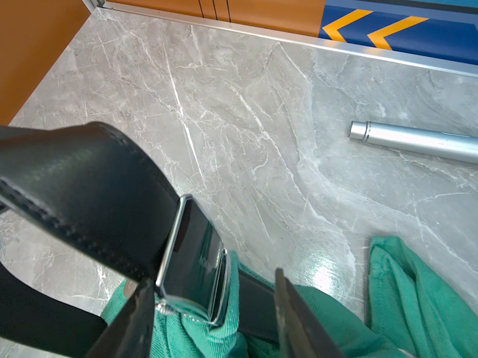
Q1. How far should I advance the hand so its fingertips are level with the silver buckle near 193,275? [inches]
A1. 0.4

